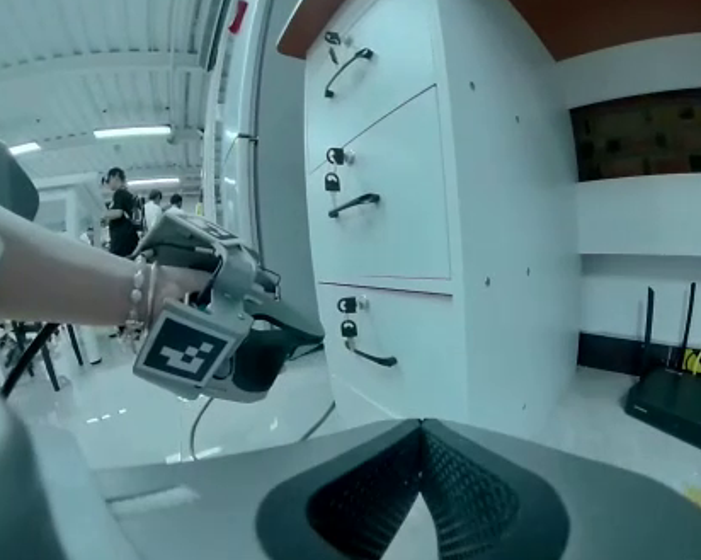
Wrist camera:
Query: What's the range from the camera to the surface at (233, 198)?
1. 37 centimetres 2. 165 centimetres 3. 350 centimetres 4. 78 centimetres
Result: 4.
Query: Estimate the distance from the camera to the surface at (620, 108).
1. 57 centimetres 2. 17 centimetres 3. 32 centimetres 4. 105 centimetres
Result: 3.
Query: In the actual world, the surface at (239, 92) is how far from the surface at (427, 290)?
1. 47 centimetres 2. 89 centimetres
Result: 2.
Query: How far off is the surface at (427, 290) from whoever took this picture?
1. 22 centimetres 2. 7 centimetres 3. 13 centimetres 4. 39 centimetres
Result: 1.
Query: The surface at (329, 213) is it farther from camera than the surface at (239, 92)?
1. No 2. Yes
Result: 1.
